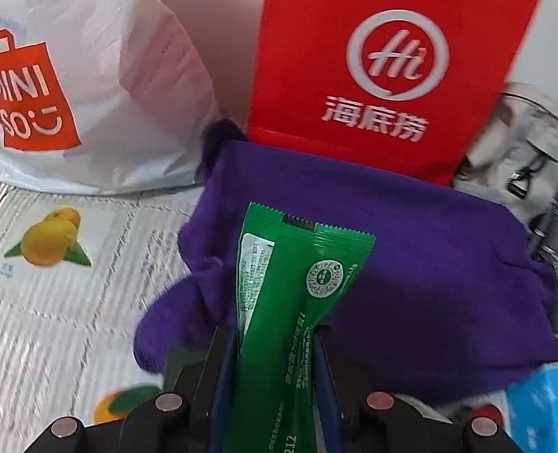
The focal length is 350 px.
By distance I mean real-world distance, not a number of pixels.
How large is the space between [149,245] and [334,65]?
0.214 meters

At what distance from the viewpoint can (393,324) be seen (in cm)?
26.6

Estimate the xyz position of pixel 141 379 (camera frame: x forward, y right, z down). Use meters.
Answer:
(0.207, -0.093, 0.103)

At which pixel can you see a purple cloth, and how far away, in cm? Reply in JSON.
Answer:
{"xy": [391, 251], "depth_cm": 31.7}

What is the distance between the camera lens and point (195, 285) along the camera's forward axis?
8.67 inches

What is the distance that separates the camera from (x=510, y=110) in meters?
0.299

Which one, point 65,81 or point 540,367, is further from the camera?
point 540,367

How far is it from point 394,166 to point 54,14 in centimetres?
32.0

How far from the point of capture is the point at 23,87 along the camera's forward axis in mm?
174

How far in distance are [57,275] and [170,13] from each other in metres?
0.222

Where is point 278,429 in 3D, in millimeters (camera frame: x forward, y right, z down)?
(94, 0, 62)

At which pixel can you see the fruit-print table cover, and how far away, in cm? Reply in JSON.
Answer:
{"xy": [24, 307], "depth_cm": 21.5}

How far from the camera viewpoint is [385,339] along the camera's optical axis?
25.7cm

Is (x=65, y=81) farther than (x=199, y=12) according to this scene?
No

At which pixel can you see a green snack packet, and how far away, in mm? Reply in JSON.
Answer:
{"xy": [287, 336], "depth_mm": 102}

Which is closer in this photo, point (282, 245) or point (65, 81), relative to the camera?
point (282, 245)

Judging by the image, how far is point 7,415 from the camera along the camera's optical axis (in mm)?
161

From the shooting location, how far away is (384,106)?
28.7cm

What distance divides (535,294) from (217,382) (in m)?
0.343

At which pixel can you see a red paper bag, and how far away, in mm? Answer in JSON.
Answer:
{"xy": [386, 47], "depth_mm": 244}

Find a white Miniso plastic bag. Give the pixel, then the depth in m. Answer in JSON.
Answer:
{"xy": [52, 42], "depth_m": 0.154}

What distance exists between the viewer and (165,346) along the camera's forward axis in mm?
190

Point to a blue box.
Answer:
(556, 426)
